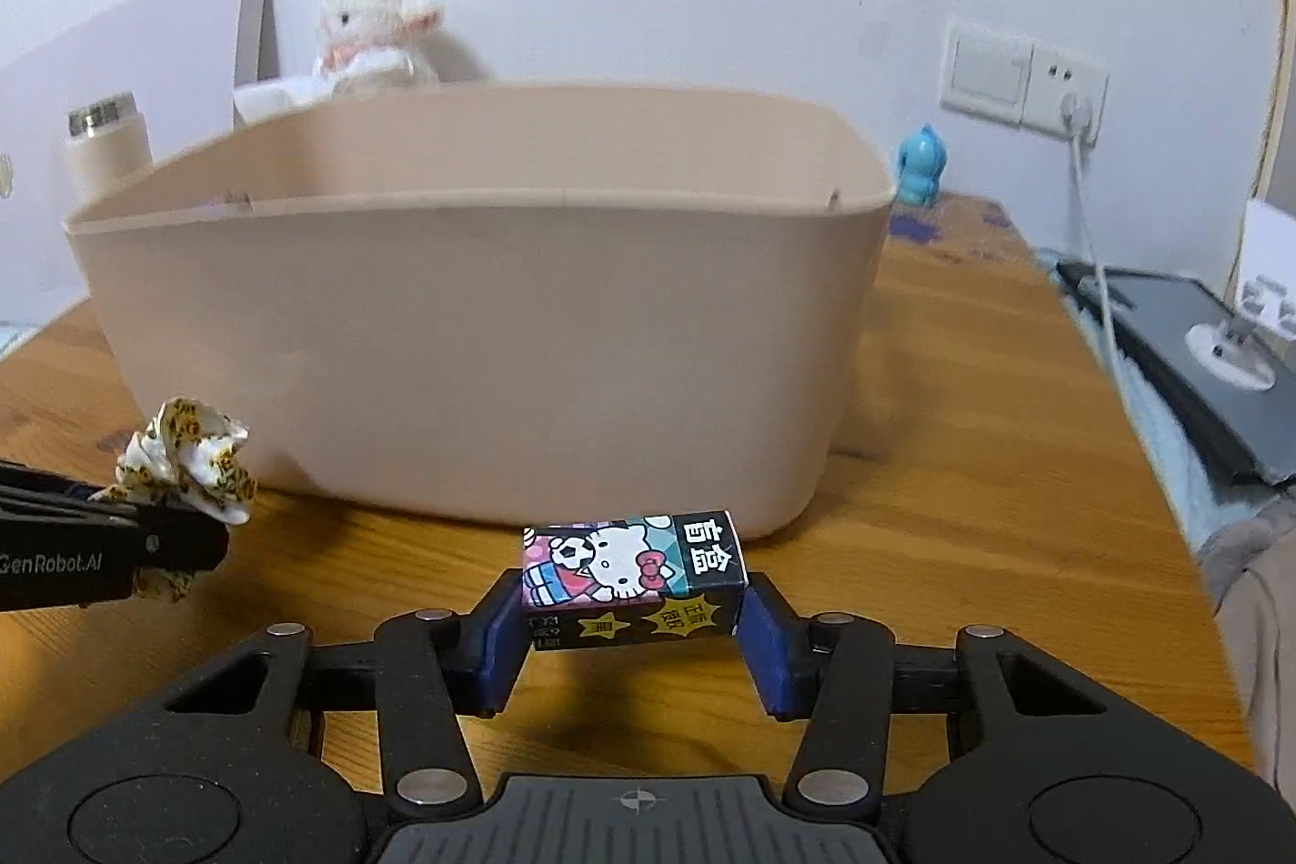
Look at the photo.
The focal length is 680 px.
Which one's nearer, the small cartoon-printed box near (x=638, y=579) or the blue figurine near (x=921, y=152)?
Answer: Closer: the small cartoon-printed box
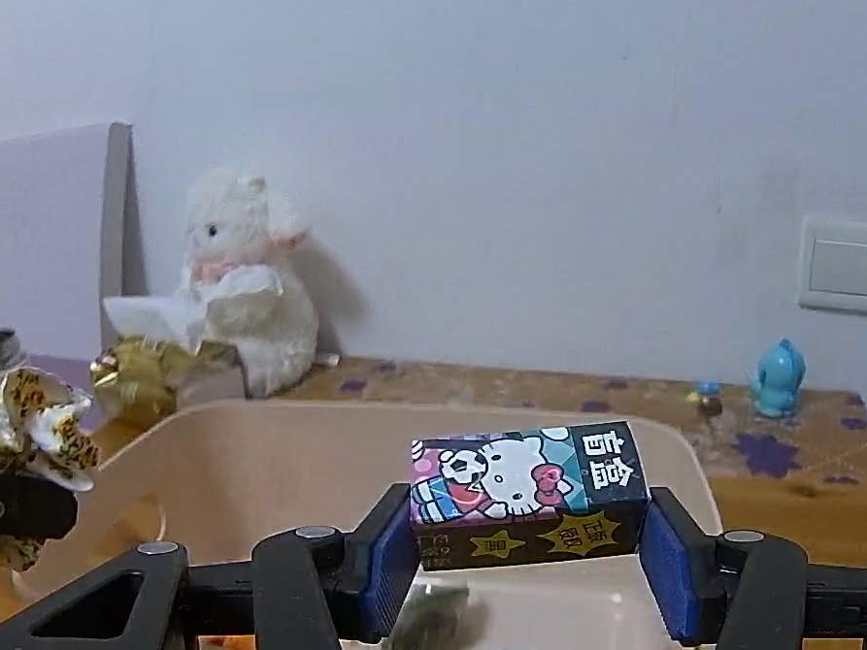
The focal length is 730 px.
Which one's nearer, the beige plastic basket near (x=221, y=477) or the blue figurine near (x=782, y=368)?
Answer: Closer: the beige plastic basket
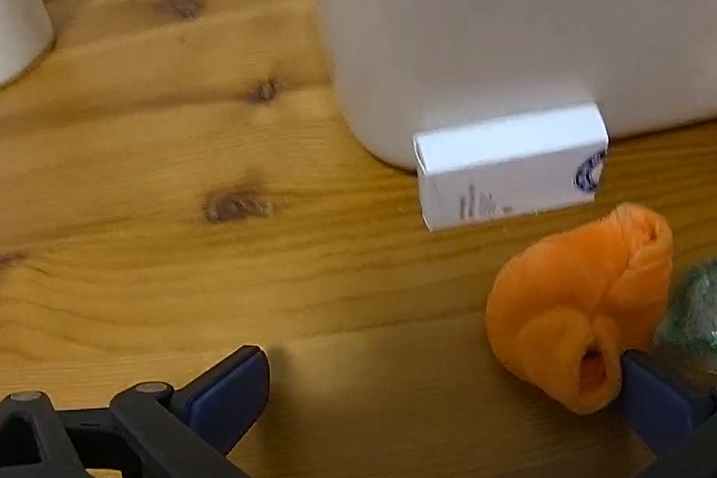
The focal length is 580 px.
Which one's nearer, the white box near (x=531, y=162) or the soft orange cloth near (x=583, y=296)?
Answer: Closer: the soft orange cloth
